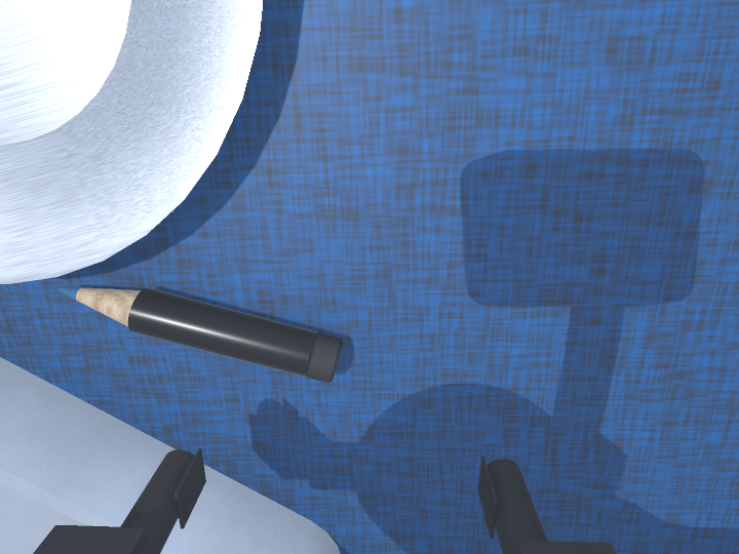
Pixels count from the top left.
What distance is there between the point at x=381, y=160 and the marker @ x=217, y=329 in inches? Answer: 3.0 inches.
Would you say the point at x=488, y=447 or the point at x=381, y=160 is farther from the camera? Answer: The point at x=488, y=447.
Need depth of the marker @ x=217, y=329 from the camera. Answer in inches. Answer: 5.8 inches.
Based on this photo, what's the distance between the point at x=300, y=297 and the point at x=315, y=239 in inches? Answer: 0.9 inches.
